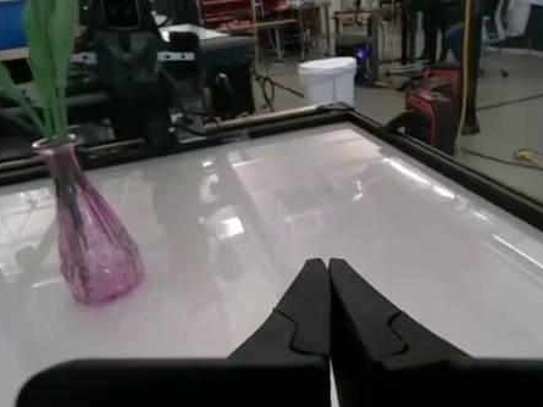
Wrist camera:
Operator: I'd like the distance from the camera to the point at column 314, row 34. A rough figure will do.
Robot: Around 162 inches
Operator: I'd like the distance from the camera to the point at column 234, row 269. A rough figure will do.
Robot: Around 15 inches
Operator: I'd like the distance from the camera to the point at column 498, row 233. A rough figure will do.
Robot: Around 15 inches
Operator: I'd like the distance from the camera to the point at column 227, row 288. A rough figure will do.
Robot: Around 14 inches
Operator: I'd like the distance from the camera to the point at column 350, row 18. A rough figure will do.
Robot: Around 161 inches
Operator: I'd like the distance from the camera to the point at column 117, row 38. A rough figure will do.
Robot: Around 20 inches
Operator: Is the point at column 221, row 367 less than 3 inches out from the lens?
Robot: Yes
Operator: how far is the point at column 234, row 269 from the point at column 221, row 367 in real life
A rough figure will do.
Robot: Around 14 inches
